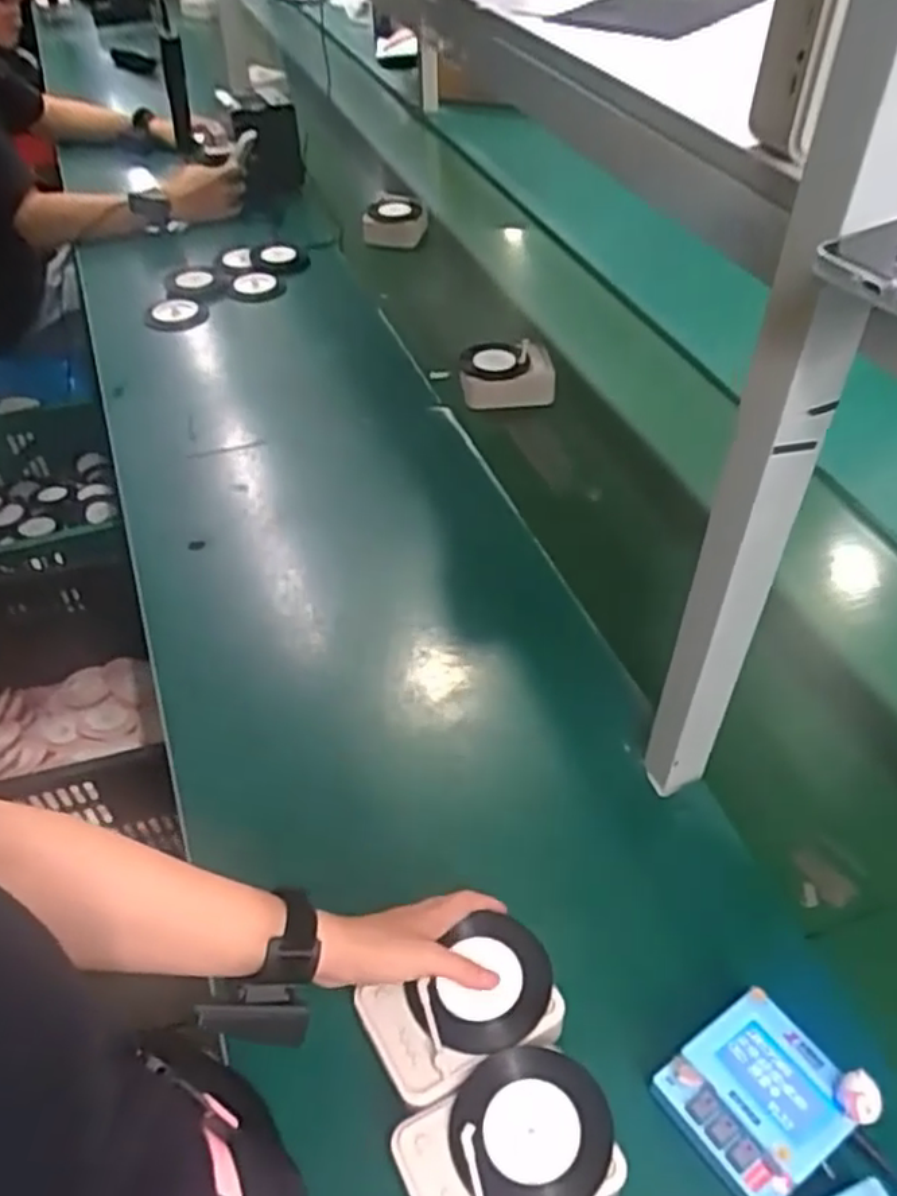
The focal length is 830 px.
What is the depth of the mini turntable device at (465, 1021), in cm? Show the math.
Opposite edges: (370, 1044), (549, 957)
Actual size ~ 13.8 cm
Size in pixels = sqrt((549 - 370)**2 + (1044 - 957)**2) = 199 px
Depth = focal length * actual size / size in pixels = 830 * 13.8 / 199 = 57.6 cm
